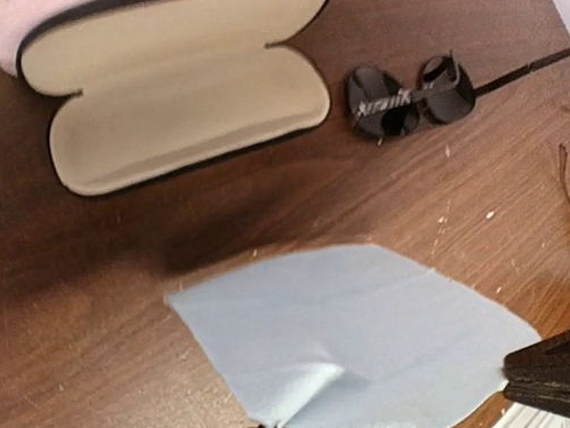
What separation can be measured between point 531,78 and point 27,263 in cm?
48.5

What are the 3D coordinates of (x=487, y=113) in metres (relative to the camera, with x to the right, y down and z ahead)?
(0.183, -0.093, 0.311)

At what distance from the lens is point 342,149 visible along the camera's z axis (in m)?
0.247

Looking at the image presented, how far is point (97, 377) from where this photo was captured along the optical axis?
0.582ft

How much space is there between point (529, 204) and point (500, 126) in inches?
3.12

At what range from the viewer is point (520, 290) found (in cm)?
30.7

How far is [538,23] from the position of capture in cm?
38.7

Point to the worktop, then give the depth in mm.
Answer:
[25,338], 165 mm

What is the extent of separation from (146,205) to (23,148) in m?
0.079

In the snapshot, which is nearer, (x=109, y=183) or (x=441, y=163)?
(x=109, y=183)

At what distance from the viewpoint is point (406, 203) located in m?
0.262

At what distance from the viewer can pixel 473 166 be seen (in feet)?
0.965

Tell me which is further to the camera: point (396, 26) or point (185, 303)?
point (396, 26)

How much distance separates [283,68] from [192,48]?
57 millimetres

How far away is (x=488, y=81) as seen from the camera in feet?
1.044

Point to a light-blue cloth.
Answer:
[368, 343]

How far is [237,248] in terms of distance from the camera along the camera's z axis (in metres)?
0.214

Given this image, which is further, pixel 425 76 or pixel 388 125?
pixel 425 76

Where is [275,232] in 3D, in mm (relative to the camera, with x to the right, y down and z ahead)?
(-5, 11, 224)
